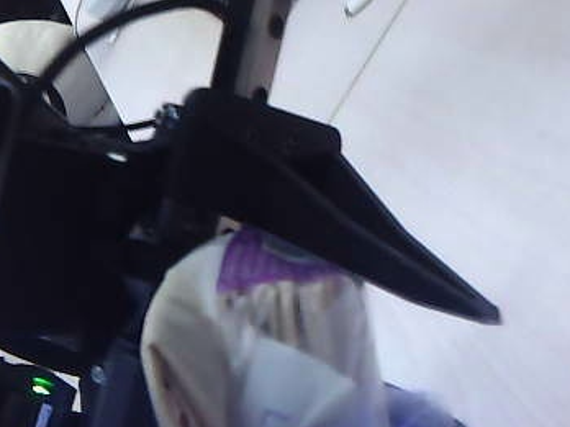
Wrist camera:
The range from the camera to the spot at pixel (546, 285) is 13.6 inches.
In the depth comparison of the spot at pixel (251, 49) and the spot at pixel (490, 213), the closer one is the spot at pixel (251, 49).
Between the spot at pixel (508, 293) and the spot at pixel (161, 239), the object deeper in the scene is the spot at pixel (508, 293).
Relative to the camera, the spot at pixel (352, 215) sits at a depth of 8.2 inches.
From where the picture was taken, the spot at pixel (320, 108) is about 23.2 inches away.
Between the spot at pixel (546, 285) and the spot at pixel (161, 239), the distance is 8.4 inches.
